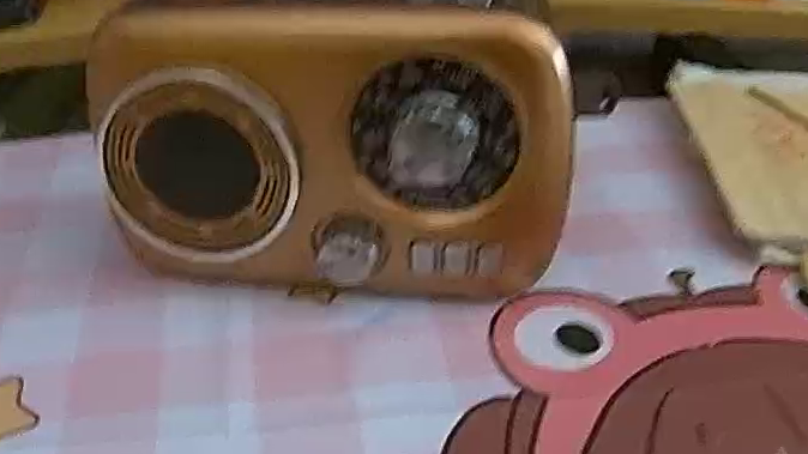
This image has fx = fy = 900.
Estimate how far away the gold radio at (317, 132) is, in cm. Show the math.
True size ≈ 13.0 cm
Edges: (93, 127), (573, 138)
Size in pixels = √((573 - 93)² + (138 - 127)²) = 480 px
Distance from the camera = focal length · true size / size in pixels = 900 · 13.0 / 480 = 24.4 cm
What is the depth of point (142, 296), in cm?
27.2
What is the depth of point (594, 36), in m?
0.383
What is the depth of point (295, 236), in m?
0.249
